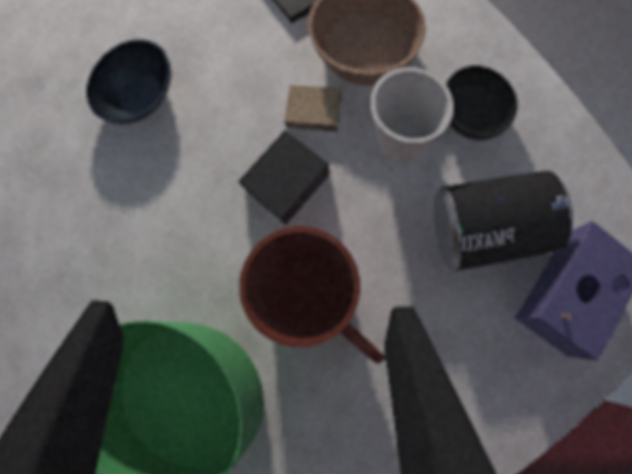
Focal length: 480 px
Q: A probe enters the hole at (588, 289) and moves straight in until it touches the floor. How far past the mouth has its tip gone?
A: 1.2 inches.
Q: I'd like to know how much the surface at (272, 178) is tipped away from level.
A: 0°.
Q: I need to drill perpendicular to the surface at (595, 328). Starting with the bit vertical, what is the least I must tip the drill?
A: 0°.
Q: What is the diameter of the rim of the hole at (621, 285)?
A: 0.8 inches.
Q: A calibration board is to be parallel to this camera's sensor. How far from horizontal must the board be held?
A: 10°.
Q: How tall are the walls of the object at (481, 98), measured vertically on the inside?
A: 1.1 inches.
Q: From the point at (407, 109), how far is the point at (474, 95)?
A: 3.1 inches.
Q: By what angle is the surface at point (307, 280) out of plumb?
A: 90°.
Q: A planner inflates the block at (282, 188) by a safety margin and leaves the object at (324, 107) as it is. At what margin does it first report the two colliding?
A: 0.5 inches.
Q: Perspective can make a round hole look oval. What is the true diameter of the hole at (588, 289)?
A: 1.0 inches.
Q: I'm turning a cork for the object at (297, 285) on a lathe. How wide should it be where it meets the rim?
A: 3.1 inches.
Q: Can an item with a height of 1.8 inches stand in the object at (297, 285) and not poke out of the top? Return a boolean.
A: True
